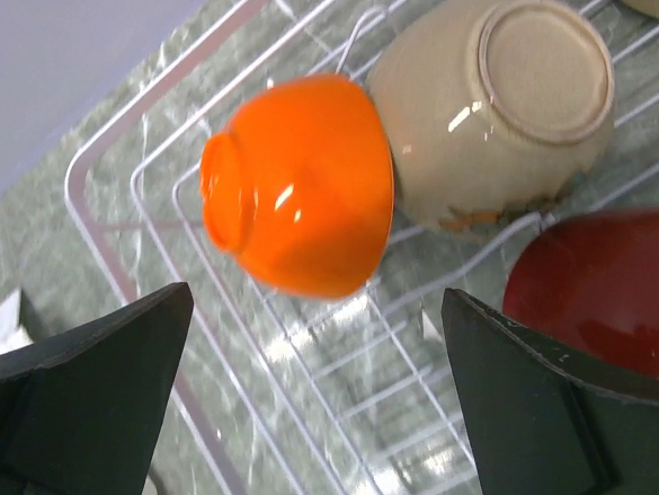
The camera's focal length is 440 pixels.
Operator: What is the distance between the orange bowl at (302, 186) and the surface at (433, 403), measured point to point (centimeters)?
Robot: roughly 17.6 cm
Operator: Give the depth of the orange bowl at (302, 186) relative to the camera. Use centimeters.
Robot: Approximately 18.3 cm.
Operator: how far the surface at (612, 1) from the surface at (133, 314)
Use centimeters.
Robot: I get 29.4 cm.
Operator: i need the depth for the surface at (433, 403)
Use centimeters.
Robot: Maybe 28.0 cm.
